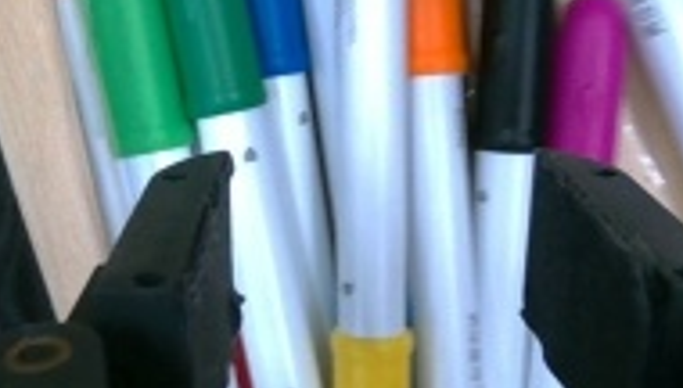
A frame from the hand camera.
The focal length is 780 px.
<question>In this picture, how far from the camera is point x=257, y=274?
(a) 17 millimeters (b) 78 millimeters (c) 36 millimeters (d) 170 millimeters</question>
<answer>(d) 170 millimeters</answer>
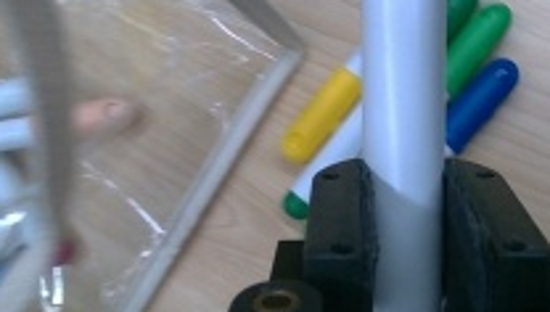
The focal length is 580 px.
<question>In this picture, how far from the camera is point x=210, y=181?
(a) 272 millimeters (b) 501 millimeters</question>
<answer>(a) 272 millimeters</answer>
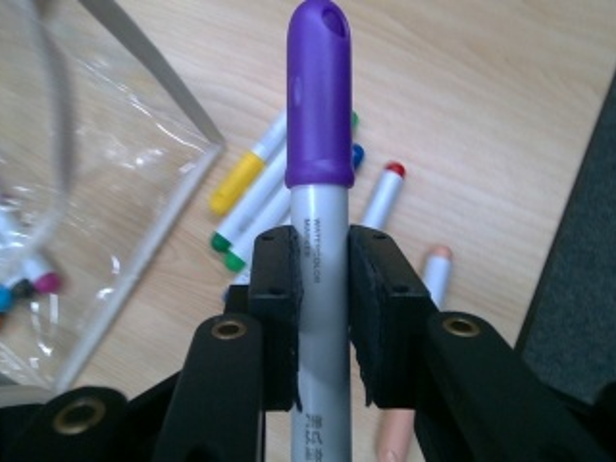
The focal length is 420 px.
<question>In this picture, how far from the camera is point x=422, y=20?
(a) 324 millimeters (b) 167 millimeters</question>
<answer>(a) 324 millimeters</answer>
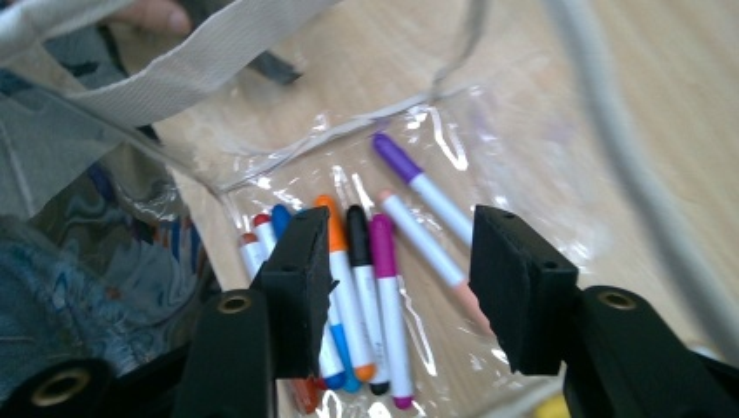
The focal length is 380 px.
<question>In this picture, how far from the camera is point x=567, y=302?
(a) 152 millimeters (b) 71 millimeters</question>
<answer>(b) 71 millimeters</answer>
